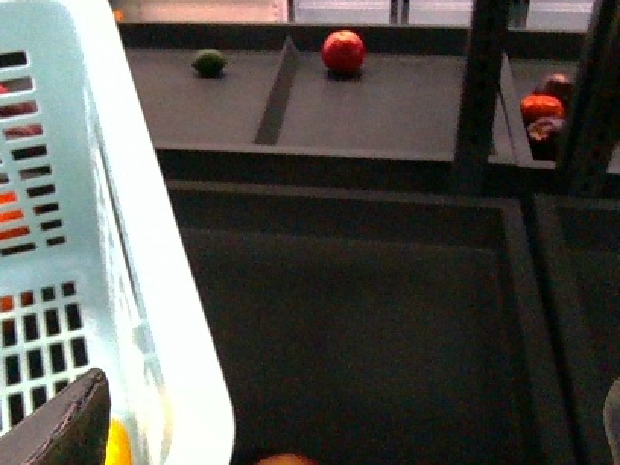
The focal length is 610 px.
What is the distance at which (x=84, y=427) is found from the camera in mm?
86

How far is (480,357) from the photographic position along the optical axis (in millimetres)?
664

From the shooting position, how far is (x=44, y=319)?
394 mm

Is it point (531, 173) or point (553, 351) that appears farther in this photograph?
point (531, 173)

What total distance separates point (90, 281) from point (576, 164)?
66.2 cm

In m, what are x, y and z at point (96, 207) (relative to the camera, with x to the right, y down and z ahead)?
(-0.134, -0.016, 0.381)

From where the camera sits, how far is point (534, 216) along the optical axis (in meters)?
0.803

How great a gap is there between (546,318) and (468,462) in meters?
0.198

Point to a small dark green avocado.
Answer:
(210, 64)

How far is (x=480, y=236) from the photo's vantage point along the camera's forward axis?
2.701ft

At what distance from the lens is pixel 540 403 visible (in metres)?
0.555

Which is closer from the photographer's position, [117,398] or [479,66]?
[117,398]

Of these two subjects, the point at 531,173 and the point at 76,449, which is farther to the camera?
the point at 531,173

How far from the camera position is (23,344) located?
0.382 m

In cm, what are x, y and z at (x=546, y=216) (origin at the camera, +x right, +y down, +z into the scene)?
(30.8, -2.0, 78.9)

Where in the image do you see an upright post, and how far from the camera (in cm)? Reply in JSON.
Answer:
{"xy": [610, 23], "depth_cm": 72.3}

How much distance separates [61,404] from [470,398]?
587mm

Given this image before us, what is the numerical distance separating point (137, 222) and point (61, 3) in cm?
15.2

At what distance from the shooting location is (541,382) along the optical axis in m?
0.577
